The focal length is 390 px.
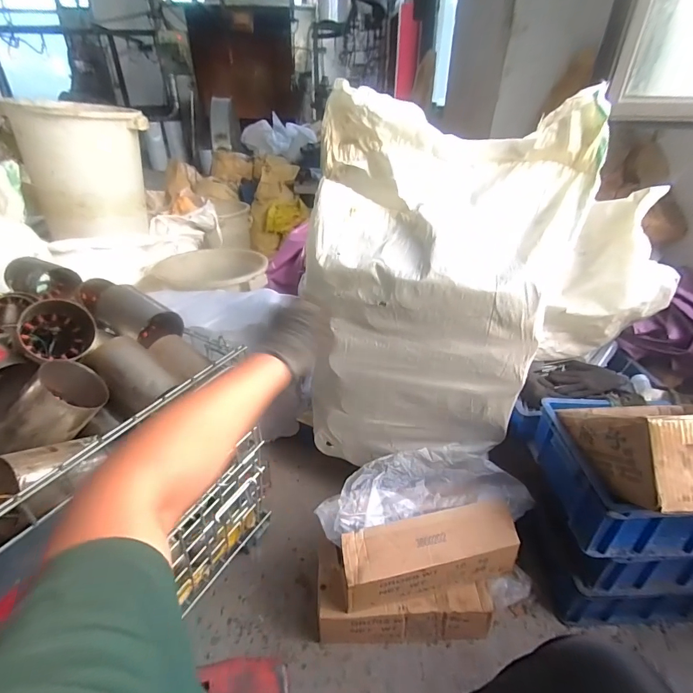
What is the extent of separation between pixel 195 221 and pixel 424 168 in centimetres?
138.6

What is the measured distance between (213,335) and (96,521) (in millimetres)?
862

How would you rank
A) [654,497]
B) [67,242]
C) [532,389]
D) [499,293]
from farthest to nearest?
[67,242]
[532,389]
[499,293]
[654,497]

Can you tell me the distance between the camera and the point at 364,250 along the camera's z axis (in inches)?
32.93

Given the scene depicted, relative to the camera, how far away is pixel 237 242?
2295 mm

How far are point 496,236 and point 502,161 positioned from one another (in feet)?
0.547

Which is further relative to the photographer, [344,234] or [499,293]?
[344,234]

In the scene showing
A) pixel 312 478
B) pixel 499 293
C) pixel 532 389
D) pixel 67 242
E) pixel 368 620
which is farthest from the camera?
pixel 67 242

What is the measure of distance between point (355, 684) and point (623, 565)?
1.877ft

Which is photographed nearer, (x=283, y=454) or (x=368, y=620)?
(x=368, y=620)

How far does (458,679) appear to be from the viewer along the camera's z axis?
793 millimetres

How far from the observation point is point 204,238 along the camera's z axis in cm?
199.8

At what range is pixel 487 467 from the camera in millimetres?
876

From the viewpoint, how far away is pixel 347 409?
3.253ft

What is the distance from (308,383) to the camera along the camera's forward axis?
1297 mm

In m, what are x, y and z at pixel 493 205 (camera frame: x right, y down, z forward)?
(0.301, -0.290, 0.798)

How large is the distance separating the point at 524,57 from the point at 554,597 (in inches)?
71.34

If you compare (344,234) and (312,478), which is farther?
(312,478)

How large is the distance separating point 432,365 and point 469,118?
1.502 metres

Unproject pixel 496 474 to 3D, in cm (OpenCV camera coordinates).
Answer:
(34.3, 29.3, 89.2)

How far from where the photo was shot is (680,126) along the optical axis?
1287mm

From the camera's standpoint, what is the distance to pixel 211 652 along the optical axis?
832 mm

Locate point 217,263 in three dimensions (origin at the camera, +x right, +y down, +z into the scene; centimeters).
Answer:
(-53.9, -34.8, 162.5)
